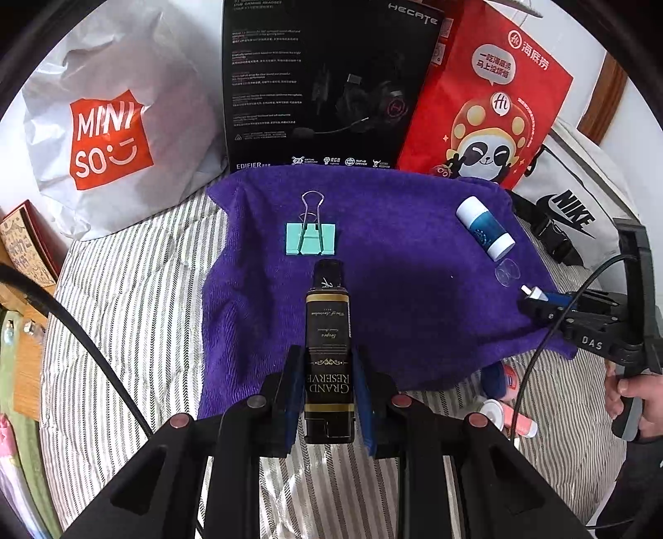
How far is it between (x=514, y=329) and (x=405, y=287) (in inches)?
5.11

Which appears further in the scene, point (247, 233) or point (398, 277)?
point (398, 277)

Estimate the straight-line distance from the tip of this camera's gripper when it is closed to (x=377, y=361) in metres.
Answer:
0.061

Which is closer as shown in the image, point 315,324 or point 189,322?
point 315,324

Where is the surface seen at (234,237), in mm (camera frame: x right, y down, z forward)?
(-69, -37, 179)

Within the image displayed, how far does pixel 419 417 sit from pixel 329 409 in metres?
0.051

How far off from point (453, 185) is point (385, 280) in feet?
0.538

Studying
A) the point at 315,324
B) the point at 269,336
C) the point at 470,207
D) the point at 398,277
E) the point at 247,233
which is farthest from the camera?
the point at 470,207

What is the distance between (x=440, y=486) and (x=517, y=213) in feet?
1.438

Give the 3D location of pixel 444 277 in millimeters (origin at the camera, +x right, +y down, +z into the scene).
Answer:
(112, -10, 226)

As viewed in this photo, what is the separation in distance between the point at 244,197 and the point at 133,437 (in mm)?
220

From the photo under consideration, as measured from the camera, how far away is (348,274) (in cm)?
21.2

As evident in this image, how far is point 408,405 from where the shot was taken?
72 millimetres

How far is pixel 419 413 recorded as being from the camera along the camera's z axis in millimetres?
68

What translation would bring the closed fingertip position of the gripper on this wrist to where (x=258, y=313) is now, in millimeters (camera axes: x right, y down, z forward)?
(-46, -17, 37)

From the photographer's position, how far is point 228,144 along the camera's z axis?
0.228 meters

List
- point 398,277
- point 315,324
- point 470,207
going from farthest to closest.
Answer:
point 470,207, point 398,277, point 315,324

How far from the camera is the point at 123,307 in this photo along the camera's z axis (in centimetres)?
17.3

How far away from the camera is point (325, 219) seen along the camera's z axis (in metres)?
0.241

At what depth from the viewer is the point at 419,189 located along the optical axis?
0.857ft

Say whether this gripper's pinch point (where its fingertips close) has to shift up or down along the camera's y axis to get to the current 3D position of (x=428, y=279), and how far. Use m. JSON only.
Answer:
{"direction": "up", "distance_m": 0.043}

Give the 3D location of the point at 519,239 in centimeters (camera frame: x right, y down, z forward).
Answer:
(24.3, -6.2, 24.9)

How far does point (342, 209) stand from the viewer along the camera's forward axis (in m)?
0.250

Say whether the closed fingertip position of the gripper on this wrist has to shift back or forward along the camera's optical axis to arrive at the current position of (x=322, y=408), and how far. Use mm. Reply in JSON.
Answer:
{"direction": "back", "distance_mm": 25}

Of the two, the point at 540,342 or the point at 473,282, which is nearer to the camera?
the point at 540,342

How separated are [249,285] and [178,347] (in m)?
0.076

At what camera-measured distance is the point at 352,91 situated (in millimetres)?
201
